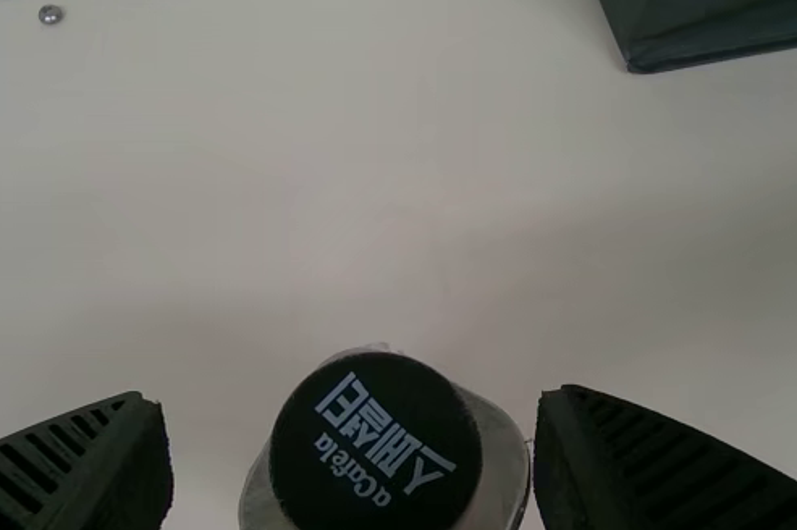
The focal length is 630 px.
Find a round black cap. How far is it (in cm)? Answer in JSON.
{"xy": [374, 451], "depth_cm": 11.2}
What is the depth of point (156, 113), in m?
0.34
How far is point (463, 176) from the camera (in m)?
0.33
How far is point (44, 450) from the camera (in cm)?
9.9
